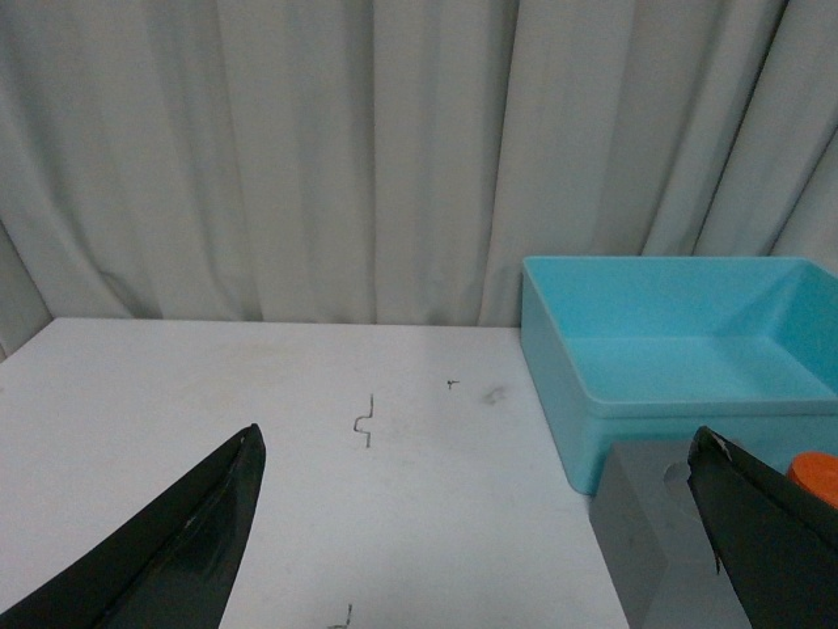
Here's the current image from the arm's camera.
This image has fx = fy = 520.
approach-axis distance from the gripper tips to the blue box located at (x=576, y=393): 23.0 centimetres.
L/R of the blue box located at (x=576, y=393) w.r.t. gripper: Right.
